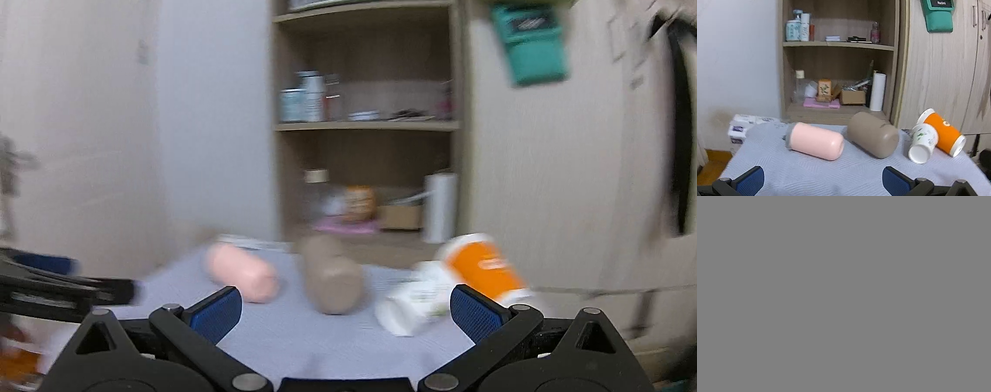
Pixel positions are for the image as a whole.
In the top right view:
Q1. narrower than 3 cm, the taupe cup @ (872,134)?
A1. no

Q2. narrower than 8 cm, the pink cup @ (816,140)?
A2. yes

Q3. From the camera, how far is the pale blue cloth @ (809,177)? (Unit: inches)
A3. That's 13.2 in.

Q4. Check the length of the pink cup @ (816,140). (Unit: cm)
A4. I'd guess 12.4 cm.

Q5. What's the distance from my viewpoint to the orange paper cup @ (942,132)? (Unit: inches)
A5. 15.6 in, roughly.

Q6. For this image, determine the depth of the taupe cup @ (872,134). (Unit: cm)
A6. Roughly 37.7 cm.

